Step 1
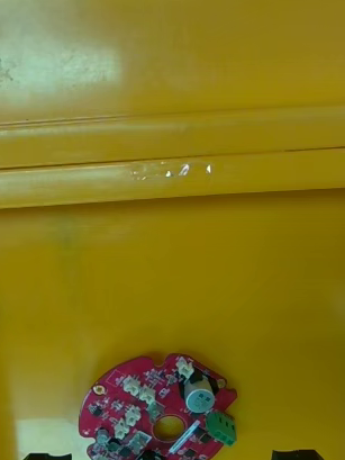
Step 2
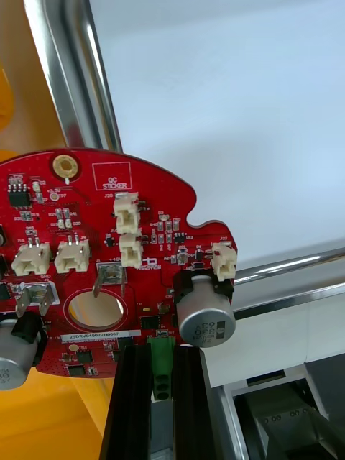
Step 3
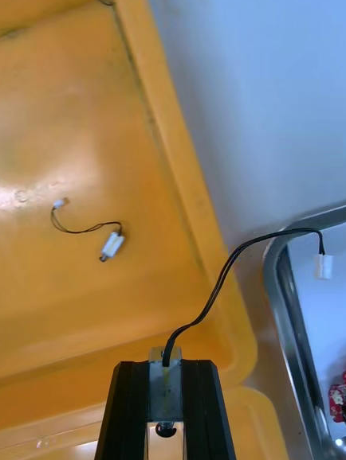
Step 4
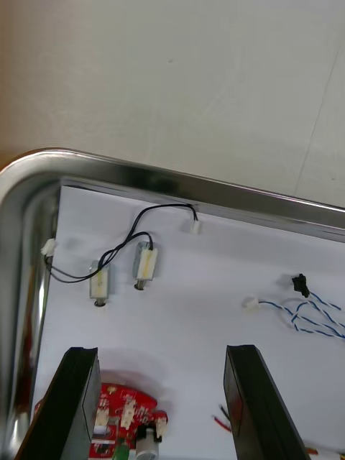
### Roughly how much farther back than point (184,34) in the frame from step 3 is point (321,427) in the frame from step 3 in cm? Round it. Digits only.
6

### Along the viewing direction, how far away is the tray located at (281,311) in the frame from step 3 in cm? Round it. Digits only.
25

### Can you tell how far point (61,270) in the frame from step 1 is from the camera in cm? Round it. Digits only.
25

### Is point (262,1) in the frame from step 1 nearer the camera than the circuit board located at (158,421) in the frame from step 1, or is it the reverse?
point (262,1) in the frame from step 1

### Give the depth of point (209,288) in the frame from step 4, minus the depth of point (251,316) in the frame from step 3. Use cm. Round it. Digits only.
-9

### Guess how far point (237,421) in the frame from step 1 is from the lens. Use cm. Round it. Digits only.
26

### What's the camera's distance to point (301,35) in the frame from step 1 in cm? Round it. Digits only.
22

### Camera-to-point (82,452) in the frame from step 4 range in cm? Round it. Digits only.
8

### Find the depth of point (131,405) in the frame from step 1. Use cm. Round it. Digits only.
25

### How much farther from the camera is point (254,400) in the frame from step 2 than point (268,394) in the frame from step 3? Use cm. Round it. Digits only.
27

